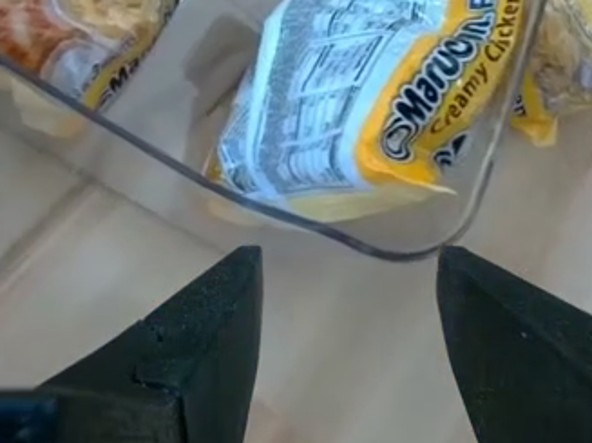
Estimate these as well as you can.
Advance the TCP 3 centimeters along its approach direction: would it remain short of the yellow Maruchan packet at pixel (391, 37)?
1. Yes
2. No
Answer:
1
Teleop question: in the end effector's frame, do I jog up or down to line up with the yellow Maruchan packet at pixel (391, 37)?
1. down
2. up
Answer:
2
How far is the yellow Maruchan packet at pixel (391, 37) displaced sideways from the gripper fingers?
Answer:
right by 1.7 centimeters
